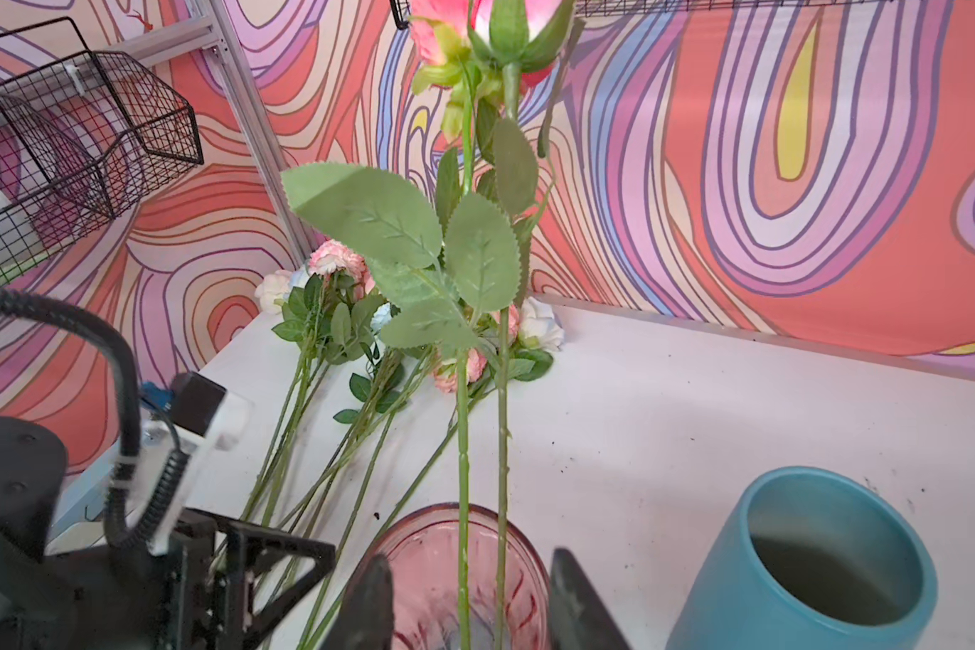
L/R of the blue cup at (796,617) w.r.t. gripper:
Right
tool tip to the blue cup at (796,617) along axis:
58 mm
